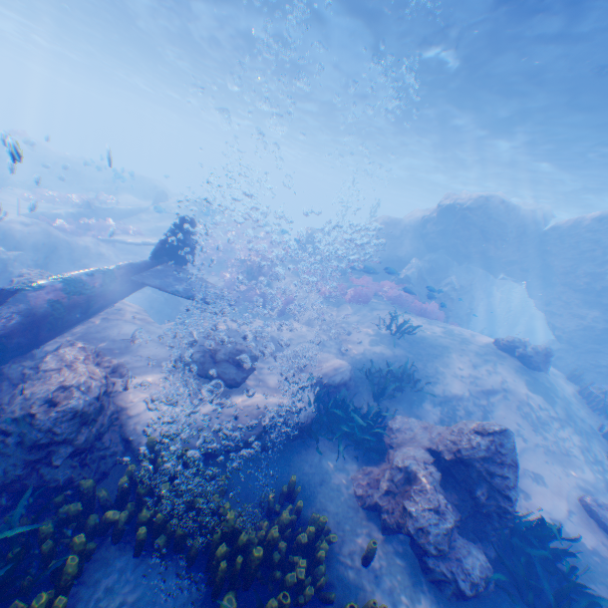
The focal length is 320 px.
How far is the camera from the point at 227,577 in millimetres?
4095

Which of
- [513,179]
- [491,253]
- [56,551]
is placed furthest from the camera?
[513,179]

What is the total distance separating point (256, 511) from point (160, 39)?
97.7ft

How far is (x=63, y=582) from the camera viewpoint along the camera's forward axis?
11.1 feet

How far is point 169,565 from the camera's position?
4176 millimetres

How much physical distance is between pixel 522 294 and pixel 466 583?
3010 centimetres

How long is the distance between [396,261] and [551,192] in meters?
18.3

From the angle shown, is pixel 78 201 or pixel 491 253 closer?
pixel 491 253

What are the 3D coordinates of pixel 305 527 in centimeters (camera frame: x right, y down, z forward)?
(2, 350, 495)

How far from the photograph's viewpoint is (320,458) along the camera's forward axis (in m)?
6.94

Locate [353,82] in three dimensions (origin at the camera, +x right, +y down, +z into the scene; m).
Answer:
(2.93, -13.17, 19.10)

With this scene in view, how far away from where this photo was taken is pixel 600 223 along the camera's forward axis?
1586 cm

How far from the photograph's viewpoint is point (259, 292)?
54.3 ft

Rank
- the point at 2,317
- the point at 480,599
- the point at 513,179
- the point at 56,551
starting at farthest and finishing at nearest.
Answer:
the point at 513,179 → the point at 2,317 → the point at 480,599 → the point at 56,551

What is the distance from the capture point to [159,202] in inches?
980

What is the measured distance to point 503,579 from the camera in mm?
5592

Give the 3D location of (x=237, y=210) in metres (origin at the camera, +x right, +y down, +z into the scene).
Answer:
(-15.81, -22.13, 76.28)

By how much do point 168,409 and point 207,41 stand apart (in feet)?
78.3

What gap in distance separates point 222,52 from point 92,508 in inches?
1019

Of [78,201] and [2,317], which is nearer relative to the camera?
[2,317]

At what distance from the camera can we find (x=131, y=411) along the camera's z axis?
5.65m

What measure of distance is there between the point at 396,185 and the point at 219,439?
4996 centimetres

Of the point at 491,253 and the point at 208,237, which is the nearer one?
the point at 491,253
